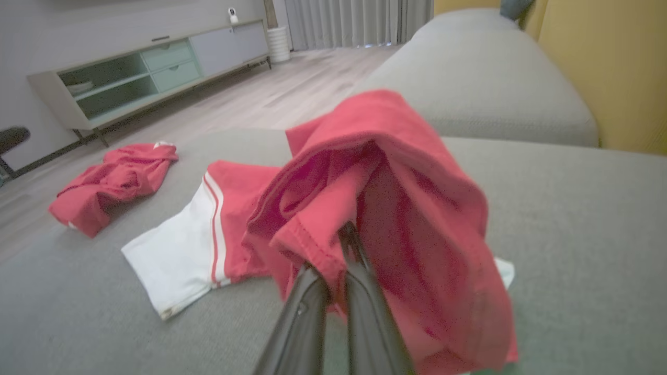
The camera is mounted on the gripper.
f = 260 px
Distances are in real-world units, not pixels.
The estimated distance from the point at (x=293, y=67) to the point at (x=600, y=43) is 111.9 inches.
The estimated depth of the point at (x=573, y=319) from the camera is 5.9 inches.
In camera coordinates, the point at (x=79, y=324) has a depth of 8.6 inches.
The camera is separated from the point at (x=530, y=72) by 25.6 inches.
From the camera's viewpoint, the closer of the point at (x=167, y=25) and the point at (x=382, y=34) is the point at (x=167, y=25).
